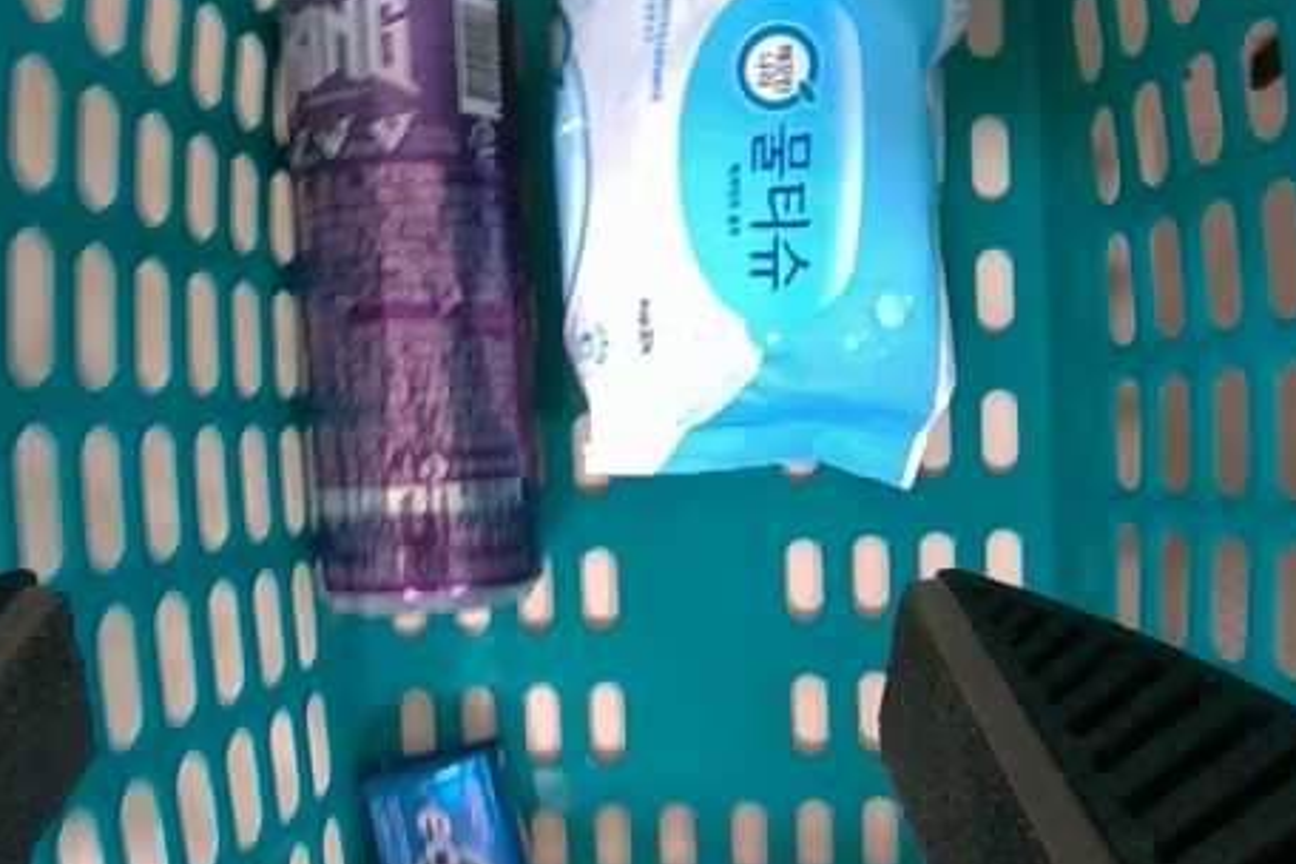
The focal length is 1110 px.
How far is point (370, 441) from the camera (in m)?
0.258
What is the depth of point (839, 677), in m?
0.304
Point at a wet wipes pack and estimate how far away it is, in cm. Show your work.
Position in the image: (748, 46)
Endpoints: (554, 155), (940, 167)
Span in the image = √((940 - 554)² + (167 - 155)²) = 386 px
Physical span ≈ 8.9 cm
Depth = focal length × physical span / span in the image = 1110 × 8.9 / 386 = 25.6 cm
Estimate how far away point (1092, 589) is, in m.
0.283
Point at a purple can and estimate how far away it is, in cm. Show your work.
Position in the image: (396, 27)
Endpoints: (300, 274), (524, 259)
Span in the image = √((524 - 300)² + (274 - 259)²) = 225 px
Physical span ≈ 5.3 cm
Depth = focal length × physical span / span in the image = 1110 × 5.3 / 225 = 26.1 cm
